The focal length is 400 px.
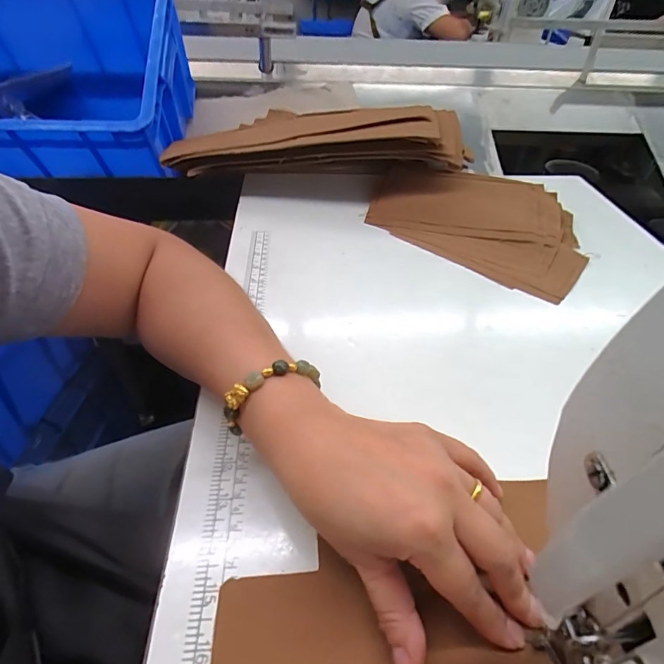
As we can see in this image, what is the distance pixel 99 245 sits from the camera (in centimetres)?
29.3

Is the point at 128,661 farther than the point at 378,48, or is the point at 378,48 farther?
the point at 378,48

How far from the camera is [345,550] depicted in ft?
0.69

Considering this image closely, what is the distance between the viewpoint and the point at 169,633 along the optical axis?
20.6 centimetres

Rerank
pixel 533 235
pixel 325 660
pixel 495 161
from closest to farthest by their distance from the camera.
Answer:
pixel 325 660, pixel 533 235, pixel 495 161

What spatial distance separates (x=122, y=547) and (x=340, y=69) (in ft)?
3.04

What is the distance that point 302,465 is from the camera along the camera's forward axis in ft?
0.69

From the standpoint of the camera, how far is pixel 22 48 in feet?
2.34

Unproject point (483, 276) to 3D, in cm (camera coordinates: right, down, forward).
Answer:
(16.6, -6.1, 44.0)

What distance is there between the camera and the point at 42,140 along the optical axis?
532 millimetres

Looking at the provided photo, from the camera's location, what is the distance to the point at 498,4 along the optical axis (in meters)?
1.62

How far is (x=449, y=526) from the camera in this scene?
7.48 inches

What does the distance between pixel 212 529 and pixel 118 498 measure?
19.5 cm

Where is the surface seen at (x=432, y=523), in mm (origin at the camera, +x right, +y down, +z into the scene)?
(46, 88, 184)

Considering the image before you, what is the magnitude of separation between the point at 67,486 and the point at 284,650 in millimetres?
311

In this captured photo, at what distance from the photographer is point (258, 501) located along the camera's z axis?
25.7cm

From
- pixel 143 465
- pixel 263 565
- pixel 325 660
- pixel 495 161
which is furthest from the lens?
pixel 495 161

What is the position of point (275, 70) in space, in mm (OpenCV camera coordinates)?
(-118, -542, 832)

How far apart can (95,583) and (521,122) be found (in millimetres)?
1003

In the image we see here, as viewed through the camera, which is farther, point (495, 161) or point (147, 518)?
point (495, 161)

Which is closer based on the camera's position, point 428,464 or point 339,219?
point 428,464

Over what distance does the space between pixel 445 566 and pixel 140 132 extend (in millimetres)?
592

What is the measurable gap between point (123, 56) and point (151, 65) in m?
0.27
